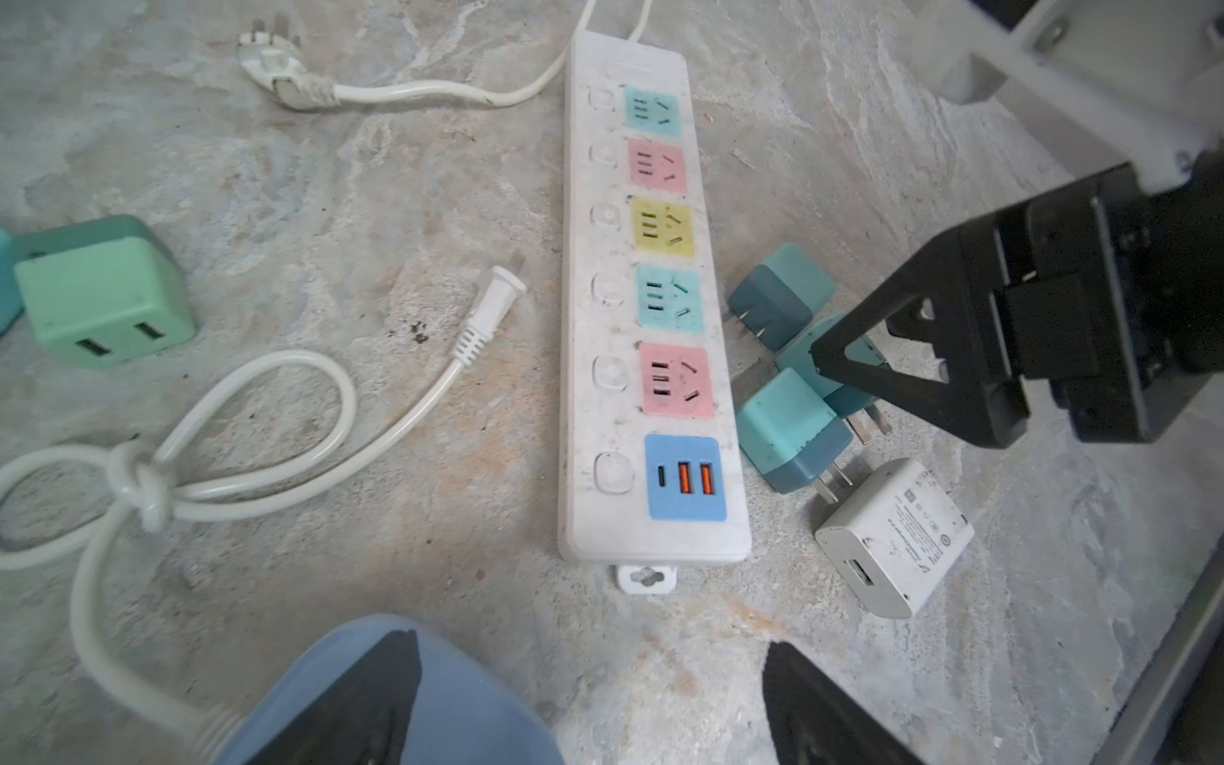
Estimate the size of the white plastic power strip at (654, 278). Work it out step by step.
True size: about 30.7 cm
Opposite edges: (654, 48), (654, 593)
Size in pixels = 593 - 48 = 545 px
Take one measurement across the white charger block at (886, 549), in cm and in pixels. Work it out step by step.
True size: about 6.5 cm
Opposite edges: (849, 586), (945, 492)
Size in pixels = sqrt((945 - 849)^2 + (586 - 492)^2) = 134 px
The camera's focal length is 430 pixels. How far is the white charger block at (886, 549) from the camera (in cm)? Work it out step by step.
Distance from the camera = focal length * true size / size in pixels = 430 * 6.5 / 134 = 20.9 cm
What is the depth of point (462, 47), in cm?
28.3
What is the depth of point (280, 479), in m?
0.17
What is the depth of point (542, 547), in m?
0.18
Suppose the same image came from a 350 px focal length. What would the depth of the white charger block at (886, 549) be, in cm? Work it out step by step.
Distance from the camera = focal length * true size / size in pixels = 350 * 6.5 / 134 = 17.0 cm
